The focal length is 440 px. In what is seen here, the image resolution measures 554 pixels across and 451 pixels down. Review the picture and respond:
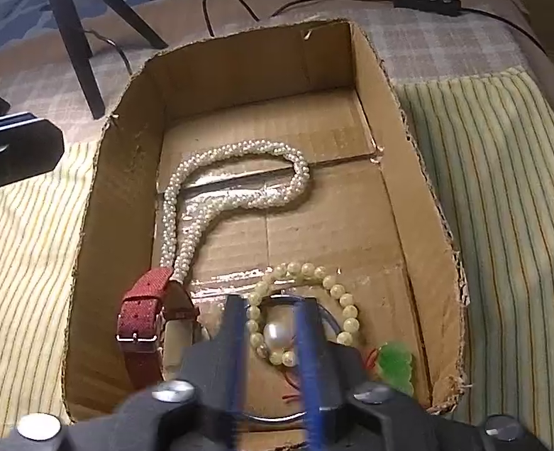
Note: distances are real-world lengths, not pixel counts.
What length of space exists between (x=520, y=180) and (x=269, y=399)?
0.662 ft

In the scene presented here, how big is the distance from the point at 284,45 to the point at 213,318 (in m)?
0.197

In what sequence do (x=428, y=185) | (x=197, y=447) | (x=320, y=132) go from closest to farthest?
1. (x=197, y=447)
2. (x=428, y=185)
3. (x=320, y=132)

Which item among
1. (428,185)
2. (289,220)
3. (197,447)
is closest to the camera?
(197,447)

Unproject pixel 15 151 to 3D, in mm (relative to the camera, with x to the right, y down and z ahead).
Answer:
(-84, -22, 121)

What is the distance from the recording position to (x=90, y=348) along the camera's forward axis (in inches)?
7.78

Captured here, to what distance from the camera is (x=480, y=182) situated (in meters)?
0.255

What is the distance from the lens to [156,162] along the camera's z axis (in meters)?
0.312

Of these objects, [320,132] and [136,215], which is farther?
[320,132]

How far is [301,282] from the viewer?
243 millimetres

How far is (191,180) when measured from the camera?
11.76 inches

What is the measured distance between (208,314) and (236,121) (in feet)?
0.505

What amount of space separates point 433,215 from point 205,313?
0.135 m

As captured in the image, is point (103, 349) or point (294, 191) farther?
point (294, 191)

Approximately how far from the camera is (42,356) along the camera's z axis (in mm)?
250

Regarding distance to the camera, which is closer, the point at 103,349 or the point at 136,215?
the point at 103,349

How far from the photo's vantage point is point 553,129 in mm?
263

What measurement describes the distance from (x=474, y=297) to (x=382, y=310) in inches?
2.07

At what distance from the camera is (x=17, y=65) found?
49.6 centimetres

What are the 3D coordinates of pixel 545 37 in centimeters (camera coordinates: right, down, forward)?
(66.0, -44.0, 84.5)

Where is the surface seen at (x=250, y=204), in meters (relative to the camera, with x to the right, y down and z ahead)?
(-0.017, -0.013, 0.277)

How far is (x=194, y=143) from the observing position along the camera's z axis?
1.050ft

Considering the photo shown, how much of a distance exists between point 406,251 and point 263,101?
0.169 metres
